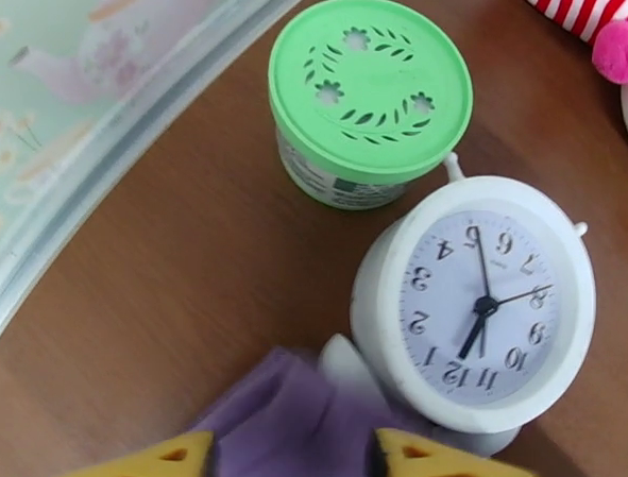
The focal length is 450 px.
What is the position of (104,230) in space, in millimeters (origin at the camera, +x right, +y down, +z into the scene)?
(-85, -3, 168)

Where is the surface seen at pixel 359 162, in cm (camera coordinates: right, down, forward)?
(1.3, -2.2, 13.0)

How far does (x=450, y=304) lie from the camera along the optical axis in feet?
0.472

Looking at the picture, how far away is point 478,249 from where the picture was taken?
147 millimetres

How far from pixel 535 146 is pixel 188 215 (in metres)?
0.160

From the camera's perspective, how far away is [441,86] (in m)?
0.137

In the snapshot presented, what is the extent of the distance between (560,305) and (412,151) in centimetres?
7.8

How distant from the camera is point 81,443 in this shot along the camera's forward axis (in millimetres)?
150

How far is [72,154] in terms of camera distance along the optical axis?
0.708 feet

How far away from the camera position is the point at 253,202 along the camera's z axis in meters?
0.175

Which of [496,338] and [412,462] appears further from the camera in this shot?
[496,338]

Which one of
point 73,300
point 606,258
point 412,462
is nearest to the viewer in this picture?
point 412,462

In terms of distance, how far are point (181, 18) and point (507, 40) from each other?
17.8 cm

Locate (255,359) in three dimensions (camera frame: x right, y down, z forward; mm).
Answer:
(-22, 45, 163)

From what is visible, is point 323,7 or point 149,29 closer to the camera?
point 323,7

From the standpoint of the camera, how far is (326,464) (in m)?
0.144

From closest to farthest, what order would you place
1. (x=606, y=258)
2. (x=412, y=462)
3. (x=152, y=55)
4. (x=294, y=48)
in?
(x=412, y=462), (x=294, y=48), (x=606, y=258), (x=152, y=55)

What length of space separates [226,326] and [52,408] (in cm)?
8.6

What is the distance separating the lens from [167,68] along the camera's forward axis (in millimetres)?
233

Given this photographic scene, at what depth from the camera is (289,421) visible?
0.475 ft

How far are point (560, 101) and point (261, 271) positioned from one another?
0.567ft

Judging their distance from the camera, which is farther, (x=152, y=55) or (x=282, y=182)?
(x=152, y=55)

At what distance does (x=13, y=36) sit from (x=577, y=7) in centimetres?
26.4
